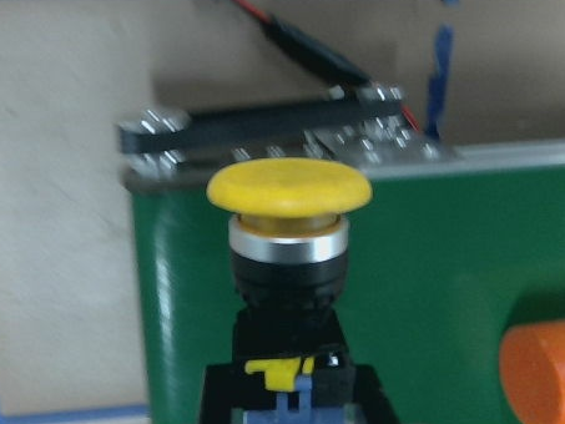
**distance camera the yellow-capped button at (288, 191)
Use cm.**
Depth: 14.2 cm.

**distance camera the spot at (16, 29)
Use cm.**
Depth: 25.0 cm.

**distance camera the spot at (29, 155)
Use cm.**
Depth: 27.1 cm.

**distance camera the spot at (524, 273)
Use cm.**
Depth: 26.0 cm.

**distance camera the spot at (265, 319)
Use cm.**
Depth: 14.8 cm.

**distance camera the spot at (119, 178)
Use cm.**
Depth: 28.1 cm.

